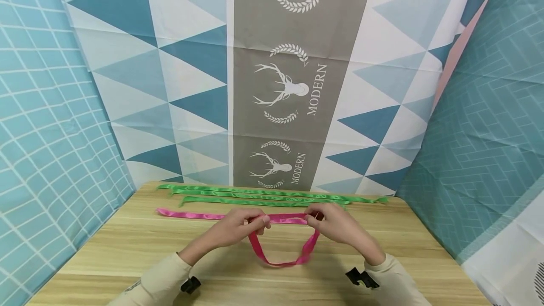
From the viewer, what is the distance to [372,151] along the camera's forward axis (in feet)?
2.216

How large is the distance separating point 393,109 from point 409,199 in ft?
1.326

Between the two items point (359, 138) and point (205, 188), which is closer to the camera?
point (359, 138)

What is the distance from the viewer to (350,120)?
0.608 m

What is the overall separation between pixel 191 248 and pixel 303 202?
1.398 feet

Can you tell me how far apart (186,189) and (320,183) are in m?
0.495

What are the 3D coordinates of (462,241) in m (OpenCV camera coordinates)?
(0.513, 0.271, 0.544)

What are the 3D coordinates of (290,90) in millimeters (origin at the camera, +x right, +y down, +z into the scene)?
(40, -194, 556)

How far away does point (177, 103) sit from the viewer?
575 millimetres

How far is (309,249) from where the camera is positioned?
495mm

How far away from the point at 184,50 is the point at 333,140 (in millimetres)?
508

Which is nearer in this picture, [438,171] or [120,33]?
[120,33]

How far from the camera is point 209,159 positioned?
2.262 feet

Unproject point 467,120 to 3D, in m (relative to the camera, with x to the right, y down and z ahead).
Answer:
(0.491, -0.091, 0.507)

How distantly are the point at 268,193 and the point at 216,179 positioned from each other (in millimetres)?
208

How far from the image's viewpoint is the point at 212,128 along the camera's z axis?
615 mm

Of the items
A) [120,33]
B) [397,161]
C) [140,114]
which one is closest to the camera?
[120,33]

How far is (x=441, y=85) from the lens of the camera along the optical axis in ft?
1.954

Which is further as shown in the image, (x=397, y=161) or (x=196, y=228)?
(x=397, y=161)

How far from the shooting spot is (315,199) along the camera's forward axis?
0.737 metres

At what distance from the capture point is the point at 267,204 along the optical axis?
68.8 centimetres

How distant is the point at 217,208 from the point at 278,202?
282 millimetres

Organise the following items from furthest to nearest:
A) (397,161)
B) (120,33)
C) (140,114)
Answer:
(397,161), (140,114), (120,33)
